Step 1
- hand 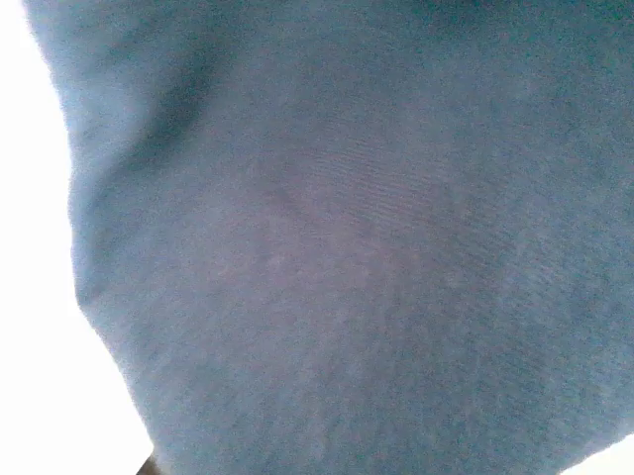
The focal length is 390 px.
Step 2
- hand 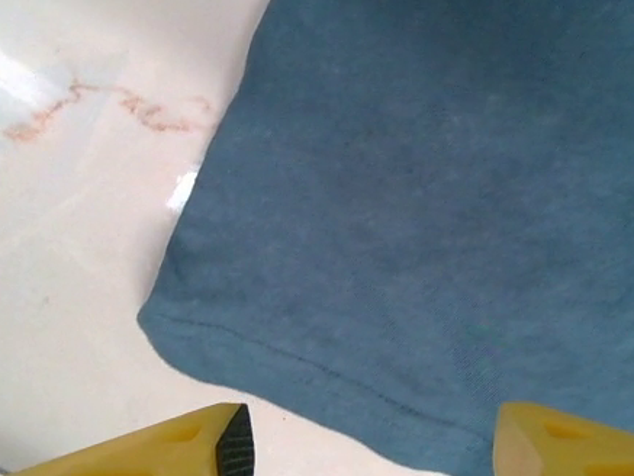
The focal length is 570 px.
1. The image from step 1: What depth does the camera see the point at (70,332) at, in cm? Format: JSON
{"result_cm": 9.9}
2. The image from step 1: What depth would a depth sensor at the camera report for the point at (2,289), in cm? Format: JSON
{"result_cm": 9.0}
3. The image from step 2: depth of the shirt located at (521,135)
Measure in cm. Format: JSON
{"result_cm": 13.6}
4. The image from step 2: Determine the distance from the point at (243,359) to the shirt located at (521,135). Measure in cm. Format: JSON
{"result_cm": 10.3}
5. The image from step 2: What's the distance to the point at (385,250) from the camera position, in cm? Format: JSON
{"result_cm": 15.5}
